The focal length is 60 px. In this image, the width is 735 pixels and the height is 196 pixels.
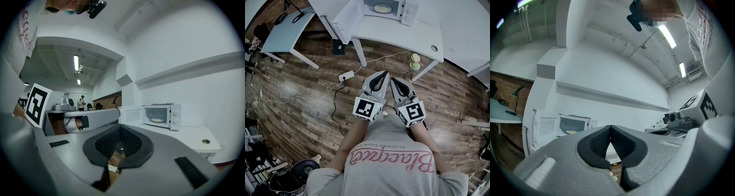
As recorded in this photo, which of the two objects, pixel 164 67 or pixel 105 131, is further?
pixel 164 67

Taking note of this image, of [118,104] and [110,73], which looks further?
[110,73]

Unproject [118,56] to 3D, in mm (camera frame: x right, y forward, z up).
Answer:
(-101, 1222, 989)

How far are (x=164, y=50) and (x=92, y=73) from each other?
4241 mm

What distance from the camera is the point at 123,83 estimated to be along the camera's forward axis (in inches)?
52.95

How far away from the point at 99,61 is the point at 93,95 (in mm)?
3498

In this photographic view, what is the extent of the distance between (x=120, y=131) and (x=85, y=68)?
11.718 ft

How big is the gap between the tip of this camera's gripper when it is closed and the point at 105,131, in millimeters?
33

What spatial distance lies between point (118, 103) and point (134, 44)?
1.777m

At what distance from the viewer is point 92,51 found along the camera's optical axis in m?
1.032

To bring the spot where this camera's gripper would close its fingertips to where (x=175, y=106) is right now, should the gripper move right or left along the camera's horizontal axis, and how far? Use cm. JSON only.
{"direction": "right", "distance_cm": 48.4}

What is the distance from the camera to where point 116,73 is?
141.7cm

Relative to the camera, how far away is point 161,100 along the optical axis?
2.737ft

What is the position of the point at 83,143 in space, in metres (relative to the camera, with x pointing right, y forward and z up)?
(-0.044, 0.047, -0.052)

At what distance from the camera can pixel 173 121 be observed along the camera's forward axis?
404 mm

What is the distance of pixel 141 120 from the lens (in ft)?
2.249

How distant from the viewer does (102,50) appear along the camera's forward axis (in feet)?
3.474

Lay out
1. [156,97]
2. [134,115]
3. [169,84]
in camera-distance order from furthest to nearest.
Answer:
[156,97] > [169,84] > [134,115]

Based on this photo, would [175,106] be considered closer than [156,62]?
Yes

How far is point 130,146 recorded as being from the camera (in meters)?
0.073

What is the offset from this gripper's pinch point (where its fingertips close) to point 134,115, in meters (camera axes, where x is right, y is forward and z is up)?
(0.152, 0.531, -0.161)

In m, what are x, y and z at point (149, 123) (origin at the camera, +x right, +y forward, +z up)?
(0.338, 0.636, -0.324)

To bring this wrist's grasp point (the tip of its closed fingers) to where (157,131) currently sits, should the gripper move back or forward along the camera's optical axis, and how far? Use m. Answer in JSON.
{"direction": "forward", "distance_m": 0.352}

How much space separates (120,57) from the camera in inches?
50.09

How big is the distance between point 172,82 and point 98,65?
11.231 ft

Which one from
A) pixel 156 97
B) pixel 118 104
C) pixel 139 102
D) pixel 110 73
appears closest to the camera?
pixel 156 97

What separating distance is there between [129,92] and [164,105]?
0.751 m
